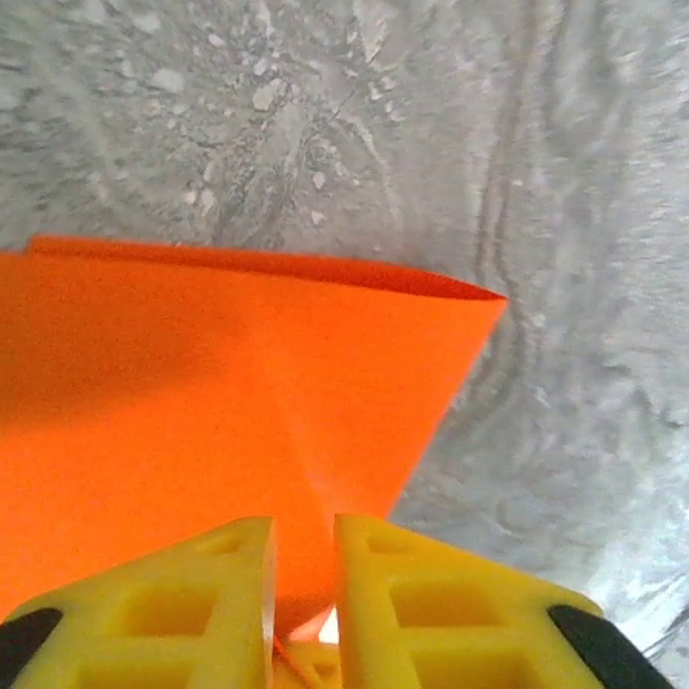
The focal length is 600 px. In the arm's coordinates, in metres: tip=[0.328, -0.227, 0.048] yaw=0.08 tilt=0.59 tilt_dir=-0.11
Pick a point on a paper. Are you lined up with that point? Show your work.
Paper: at (209, 398)
Going straight down, the gripper lands at: (208, 428)
Offset right in the picture ≈ 0.001 m
Offset up in the picture ≈ 0.008 m
Picture right, in the arm's axes = (cos(yaw), sin(yaw)) = (cos(0.08), sin(0.08)) = (0.997, 0.080)
Picture up, in the arm's axes = (-sin(yaw), cos(yaw)) = (-0.080, 0.997)
Move = offset right · picture right + offset up · picture up = 0.001 · (0.997, 0.080) + 0.008 · (-0.080, 0.997) = (0.000, 0.008) m
Target = tip + move = (0.328, -0.227) + (0.000, 0.008) = (0.328, -0.219) m
Length of the move = √(0.000² + 0.008²) = 0.008 m
Lined up (within 0.02 m)? 0.008 < 0.02, so yes
